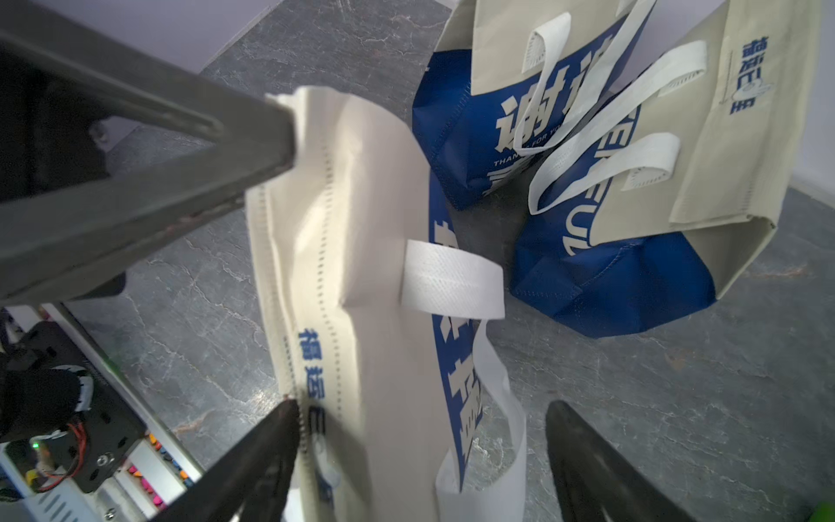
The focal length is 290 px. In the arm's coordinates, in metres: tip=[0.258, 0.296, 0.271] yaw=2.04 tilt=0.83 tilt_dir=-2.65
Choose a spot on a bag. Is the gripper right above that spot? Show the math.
Bag: pixel (650, 225)
Where the gripper would land: (426, 387)
Offset right in the picture ≈ 0.127 m
Offset up in the picture ≈ 0.086 m
Picture right, in the arm's axes = (cos(yaw), sin(yaw)) = (cos(2.04), sin(2.04)) = (-0.452, 0.892)
Picture up, in the arm's axes = (-sin(yaw), cos(yaw)) = (-0.892, -0.452)
Move = offset right · picture right + offset up · picture up = 0.127 · (-0.452, 0.892) + 0.086 · (-0.892, -0.452) = (-0.134, 0.074) m
Goal = tip + move = (0.258, 0.296) + (-0.134, 0.074) = (0.124, 0.370) m
Length of the move = √((-0.134)² + 0.074²) = 0.153 m
Lined up (within 0.02 m)? 0.153 ≥ 0.02, so no
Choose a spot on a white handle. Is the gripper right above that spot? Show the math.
White handle: pixel (683, 64)
Where the gripper would land: (426, 387)
Offset right in the picture ≈ 0.176 m
Offset up in the picture ≈ 0.197 m
Picture right, in the arm's axes = (cos(yaw), sin(yaw)) = (cos(2.04), sin(2.04)) = (-0.452, 0.892)
Picture up, in the arm's axes = (-sin(yaw), cos(yaw)) = (-0.892, -0.452)
Move = offset right · picture right + offset up · picture up = 0.176 · (-0.452, 0.892) + 0.197 · (-0.892, -0.452) = (-0.255, 0.068) m
Goal = tip + move = (0.258, 0.296) + (-0.255, 0.068) = (0.003, 0.364) m
Length of the move = √((-0.255)² + 0.068²) = 0.264 m
Lined up (within 0.02 m)? 0.264 ≥ 0.02, so no
